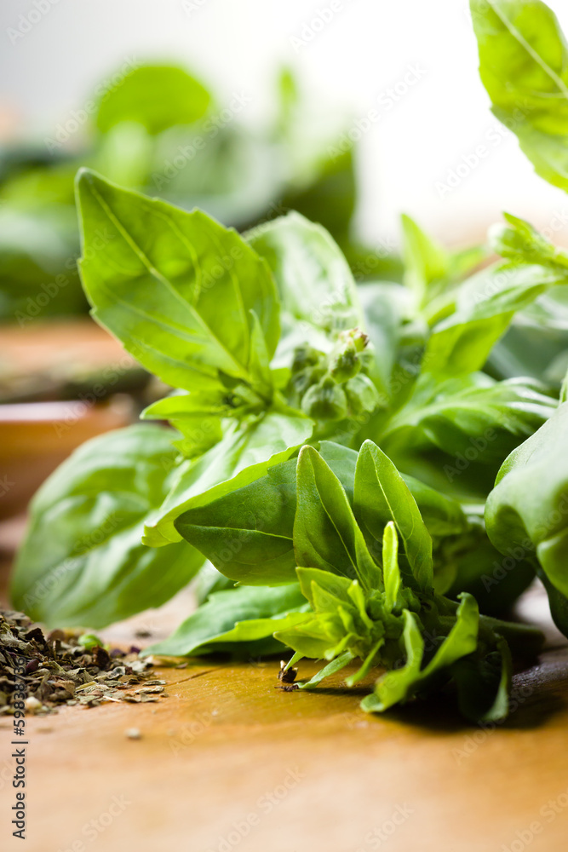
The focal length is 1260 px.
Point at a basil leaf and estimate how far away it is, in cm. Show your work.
Pixel: (272, 512)
Edge pixels: (183, 535), (456, 502)
Size in pixels = √((456 - 183)² + (535 - 502)²) = 275 px
Physical size ≈ 5.3 cm
Depth = focal length · physical size / size in pixels = 1260 · 5.3 / 275 = 24.3 cm
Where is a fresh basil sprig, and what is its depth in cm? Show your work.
Pixel: (387, 595)
Edge pixels: (298, 462), (477, 720)
Size in pixels = √((477 - 298)² + (720 - 462)²) = 314 px
Physical size ≈ 5.9 cm
Depth = focal length · physical size / size in pixels = 1260 · 5.9 / 314 = 23.7 cm
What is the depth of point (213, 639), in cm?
26.8
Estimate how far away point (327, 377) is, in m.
0.26
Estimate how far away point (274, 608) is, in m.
0.27
